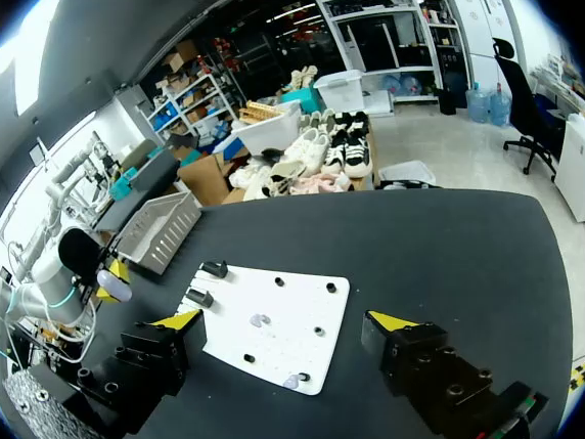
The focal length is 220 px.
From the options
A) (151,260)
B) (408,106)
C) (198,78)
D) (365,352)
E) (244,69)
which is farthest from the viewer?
(244,69)

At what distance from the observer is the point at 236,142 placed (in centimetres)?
219.9

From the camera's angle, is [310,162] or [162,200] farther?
[310,162]

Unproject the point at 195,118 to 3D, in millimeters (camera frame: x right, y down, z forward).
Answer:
(-1750, -1902, 3386)

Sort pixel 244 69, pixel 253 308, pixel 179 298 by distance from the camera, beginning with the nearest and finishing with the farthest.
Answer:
pixel 253 308
pixel 179 298
pixel 244 69

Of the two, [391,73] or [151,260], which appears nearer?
[151,260]

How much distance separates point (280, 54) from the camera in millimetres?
2759

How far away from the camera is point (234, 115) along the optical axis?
126.25 inches

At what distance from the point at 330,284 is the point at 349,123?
3.397ft

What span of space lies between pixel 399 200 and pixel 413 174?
1302mm

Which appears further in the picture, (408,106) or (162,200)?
(408,106)

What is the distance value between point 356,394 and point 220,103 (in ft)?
12.736

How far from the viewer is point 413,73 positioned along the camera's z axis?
196.9 cm

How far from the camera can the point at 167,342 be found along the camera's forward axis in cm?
5.7

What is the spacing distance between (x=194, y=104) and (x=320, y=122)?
310.9 centimetres

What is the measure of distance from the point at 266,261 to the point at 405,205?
260 mm

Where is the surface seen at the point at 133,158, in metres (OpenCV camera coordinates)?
(-2.582, -1.065, 2.739)

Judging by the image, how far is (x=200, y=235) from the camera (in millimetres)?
512

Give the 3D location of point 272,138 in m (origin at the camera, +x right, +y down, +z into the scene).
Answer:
(-0.114, -0.478, 1.207)

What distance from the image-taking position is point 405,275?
0.252m

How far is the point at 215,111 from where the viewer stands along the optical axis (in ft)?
10.425

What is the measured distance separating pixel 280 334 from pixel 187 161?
10.198ft

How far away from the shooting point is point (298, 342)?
237 millimetres
